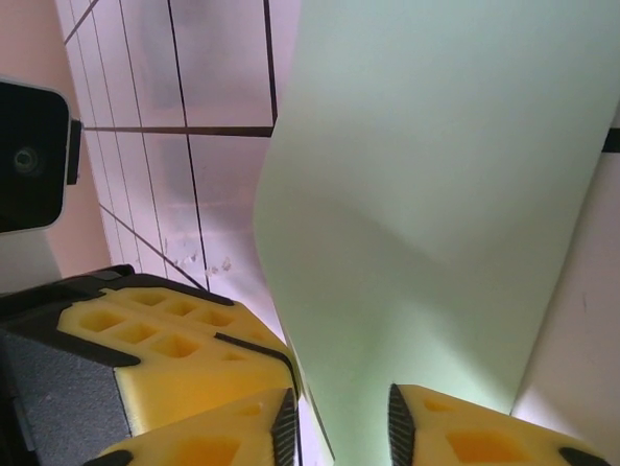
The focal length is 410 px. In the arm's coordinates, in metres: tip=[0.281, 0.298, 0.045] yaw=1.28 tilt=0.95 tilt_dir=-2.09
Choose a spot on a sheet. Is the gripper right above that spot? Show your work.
Sheet: at (449, 188)
Where the gripper would land: (441, 359)
Offset right in the picture ≈ 0.001 m
Offset up in the picture ≈ 0.047 m
Picture right, in the arm's axes = (cos(yaw), sin(yaw)) = (cos(1.28), sin(1.28)) = (0.287, 0.958)
Picture up, in the arm's axes = (-sin(yaw), cos(yaw)) = (-0.958, 0.287)
Move = offset right · picture right + offset up · picture up = 0.001 · (0.287, 0.958) + 0.047 · (-0.958, 0.287) = (-0.045, 0.014) m
New position = tip + move = (0.281, 0.298) + (-0.045, 0.014) = (0.236, 0.312) m
Length of the move = √((-0.045)² + 0.014²) = 0.047 m
Lined up (within 0.02 m)? 0.047 ≥ 0.02, so no
